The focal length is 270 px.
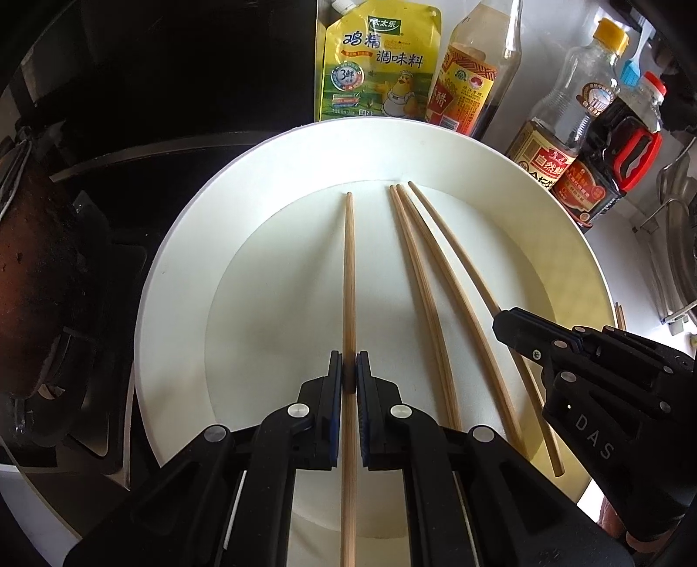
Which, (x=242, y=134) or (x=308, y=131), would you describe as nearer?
(x=308, y=131)

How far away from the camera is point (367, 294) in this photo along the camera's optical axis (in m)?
0.168

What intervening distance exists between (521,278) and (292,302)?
6.99 inches

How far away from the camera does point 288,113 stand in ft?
0.755

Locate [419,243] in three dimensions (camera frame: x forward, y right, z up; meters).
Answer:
(0.186, 0.051, 0.035)

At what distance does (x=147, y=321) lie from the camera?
0.308ft

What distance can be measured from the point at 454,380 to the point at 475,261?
0.092m

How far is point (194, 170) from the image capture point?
0.772 ft

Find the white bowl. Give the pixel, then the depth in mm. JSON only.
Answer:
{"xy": [183, 279], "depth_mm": 122}

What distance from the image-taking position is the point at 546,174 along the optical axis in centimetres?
19.4

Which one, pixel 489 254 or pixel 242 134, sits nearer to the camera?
pixel 489 254

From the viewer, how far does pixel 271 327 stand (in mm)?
153

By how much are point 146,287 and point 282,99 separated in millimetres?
226

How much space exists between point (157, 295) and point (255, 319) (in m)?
0.064

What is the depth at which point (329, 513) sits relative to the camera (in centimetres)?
11.2

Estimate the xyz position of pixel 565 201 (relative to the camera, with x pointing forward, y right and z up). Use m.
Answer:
(0.231, 0.263, 0.109)

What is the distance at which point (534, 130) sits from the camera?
17.4cm

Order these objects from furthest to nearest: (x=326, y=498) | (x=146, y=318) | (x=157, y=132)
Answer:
(x=157, y=132) → (x=326, y=498) → (x=146, y=318)
